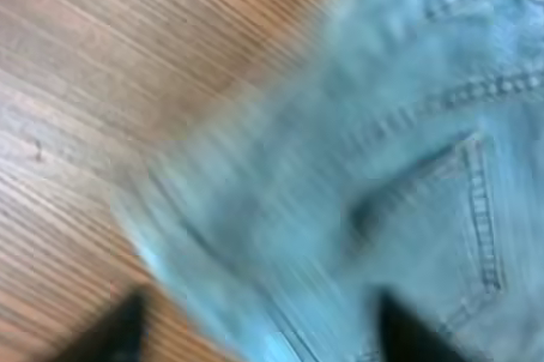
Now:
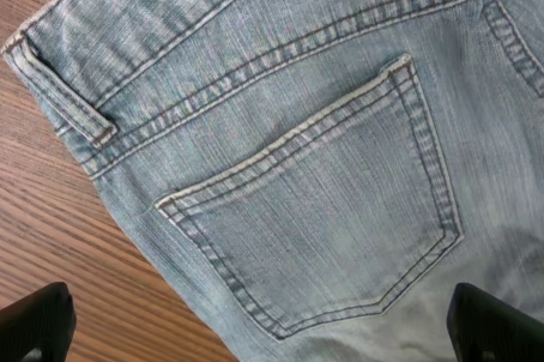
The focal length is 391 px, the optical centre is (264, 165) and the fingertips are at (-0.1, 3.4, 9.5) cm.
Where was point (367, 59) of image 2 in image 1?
[447, 134]
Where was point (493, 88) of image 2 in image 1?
out of view
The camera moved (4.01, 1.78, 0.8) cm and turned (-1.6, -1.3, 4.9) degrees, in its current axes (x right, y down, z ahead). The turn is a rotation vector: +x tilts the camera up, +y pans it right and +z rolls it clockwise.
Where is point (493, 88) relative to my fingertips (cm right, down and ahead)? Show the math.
Same point in image 1: out of view, so can't triangulate
Depth ≈ 17.8 cm
Right of the camera = (x - centre x) * depth / focal length = (493 - 264) * 17.8 / 391 = 10.4 cm
Down from the camera = (y - centre y) * depth / focal length = (88 - 165) * 17.8 / 391 = -3.5 cm
Offset = (right, down, depth) - fingertips = (10.4, -3.5, 17.8) - (-0.1, 3.4, 9.5) = (10.5, -6.9, 8.3) cm
Between the fingers? no
